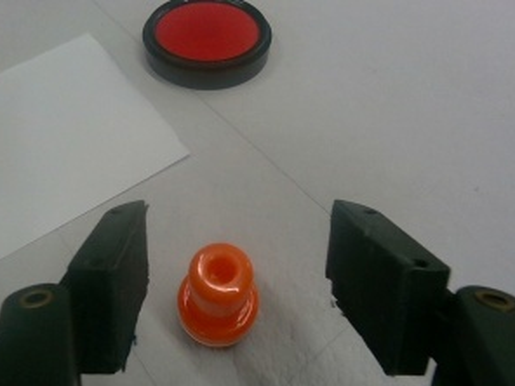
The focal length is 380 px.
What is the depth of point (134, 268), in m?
0.085
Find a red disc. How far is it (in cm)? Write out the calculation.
Location: (206, 30)
Edges: (155, 31), (258, 31)
Span in pixels = 258 - 155 = 103 px
Physical span ≈ 5.5 cm
Depth = focal length * physical span / span in pixels = 380 * 5.5 / 103 = 20.3 cm
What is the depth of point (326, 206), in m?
0.157
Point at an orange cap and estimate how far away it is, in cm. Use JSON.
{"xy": [216, 296], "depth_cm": 10.0}
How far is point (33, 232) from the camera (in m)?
0.150
